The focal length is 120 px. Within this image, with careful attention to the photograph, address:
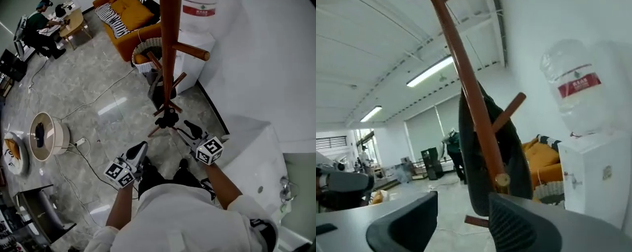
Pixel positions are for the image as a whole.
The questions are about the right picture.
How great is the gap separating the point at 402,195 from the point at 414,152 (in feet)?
6.475

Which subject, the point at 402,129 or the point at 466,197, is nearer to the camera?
the point at 466,197

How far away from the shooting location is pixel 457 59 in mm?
237

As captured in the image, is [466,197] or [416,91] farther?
[416,91]

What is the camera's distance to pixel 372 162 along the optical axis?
13.459 feet

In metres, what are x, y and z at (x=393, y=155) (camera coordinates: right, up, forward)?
(-3.426, -1.236, 4.466)

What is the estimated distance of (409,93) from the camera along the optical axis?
3520mm

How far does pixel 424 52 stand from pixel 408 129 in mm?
3365

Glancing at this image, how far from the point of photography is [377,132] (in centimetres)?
454.2

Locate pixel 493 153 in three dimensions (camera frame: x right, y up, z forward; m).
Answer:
(0.035, -0.051, 0.217)

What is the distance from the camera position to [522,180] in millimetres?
226

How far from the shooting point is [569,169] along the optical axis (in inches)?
22.12

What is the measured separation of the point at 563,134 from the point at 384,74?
343.6 centimetres

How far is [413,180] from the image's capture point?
410.3 cm

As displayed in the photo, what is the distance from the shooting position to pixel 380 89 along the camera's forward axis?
2373mm

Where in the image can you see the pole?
(470, 89)

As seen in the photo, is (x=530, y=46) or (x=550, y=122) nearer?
(x=530, y=46)

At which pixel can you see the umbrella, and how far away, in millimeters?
[478,169], 246 millimeters

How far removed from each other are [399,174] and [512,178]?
516.3 centimetres
